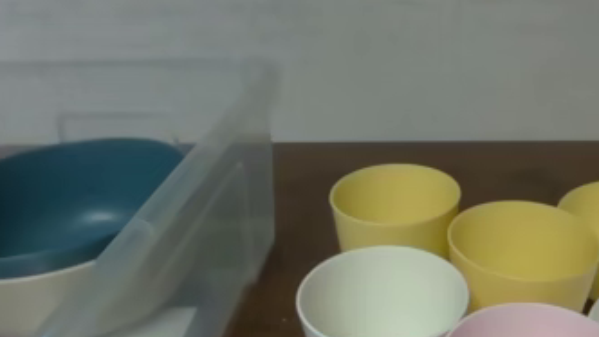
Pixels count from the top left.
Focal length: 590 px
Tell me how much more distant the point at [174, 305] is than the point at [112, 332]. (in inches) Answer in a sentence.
The range offset of the point at [174, 305] beyond the point at [112, 332] is 3 in.
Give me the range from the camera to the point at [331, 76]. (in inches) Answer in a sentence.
The photo places the point at [331, 76] at a depth of 24 in.
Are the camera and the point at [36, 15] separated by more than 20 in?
yep
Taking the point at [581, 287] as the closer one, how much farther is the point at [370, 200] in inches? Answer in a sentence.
Measured from the camera, the point at [370, 200] sits behind the point at [581, 287] by 4 in.
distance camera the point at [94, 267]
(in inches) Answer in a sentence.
The camera is separated from the point at [94, 267] by 8 in.
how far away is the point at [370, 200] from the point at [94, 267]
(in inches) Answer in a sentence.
The point at [370, 200] lies at a distance from the point at [94, 267] of about 8 in.
